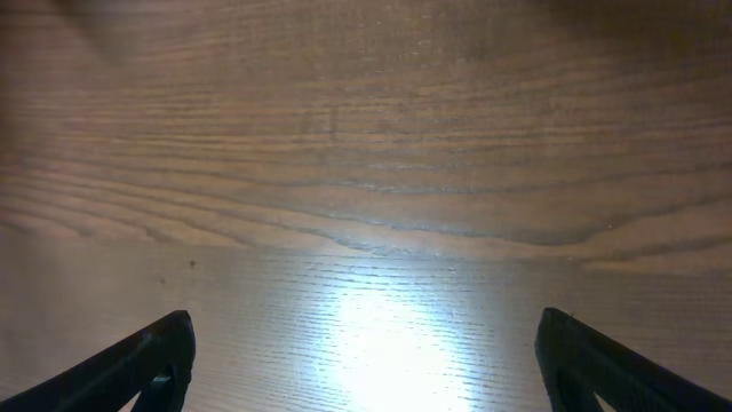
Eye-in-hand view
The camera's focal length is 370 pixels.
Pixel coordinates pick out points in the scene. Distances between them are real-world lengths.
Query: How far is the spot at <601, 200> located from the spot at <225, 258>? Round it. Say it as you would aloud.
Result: twenty-eight centimetres
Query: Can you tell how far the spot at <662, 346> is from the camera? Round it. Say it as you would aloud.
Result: twenty-three centimetres
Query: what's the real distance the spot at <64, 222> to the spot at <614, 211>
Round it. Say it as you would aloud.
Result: forty-seven centimetres
